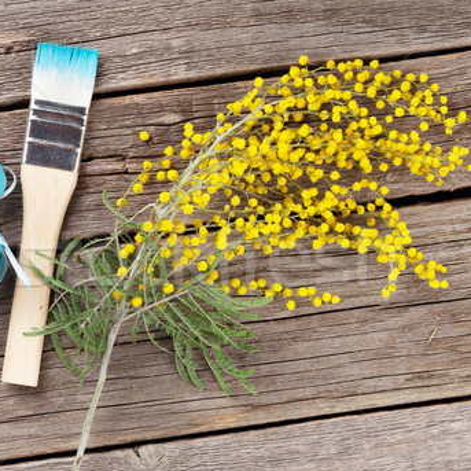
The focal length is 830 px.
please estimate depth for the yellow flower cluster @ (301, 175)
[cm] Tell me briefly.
Roughly 50.7 centimeters.
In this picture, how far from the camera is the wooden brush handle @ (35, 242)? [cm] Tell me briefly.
The camera is 50.2 centimeters from the wooden brush handle @ (35, 242).
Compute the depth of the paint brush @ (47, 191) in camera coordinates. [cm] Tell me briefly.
Depth: 50.1 centimeters.
